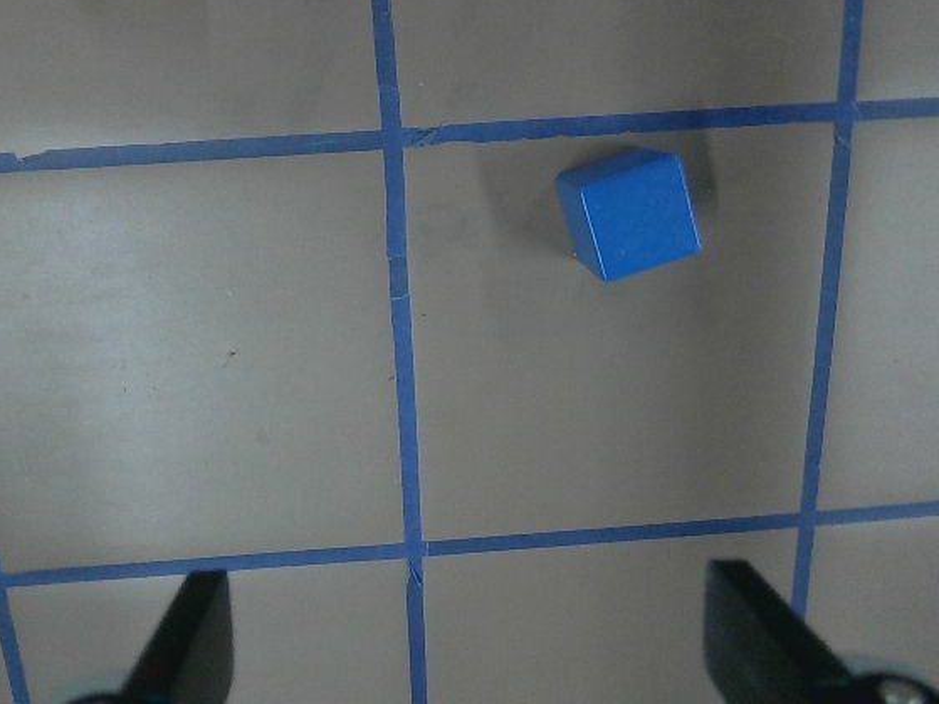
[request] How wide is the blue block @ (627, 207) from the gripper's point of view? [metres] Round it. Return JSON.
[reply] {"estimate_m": 0.06}
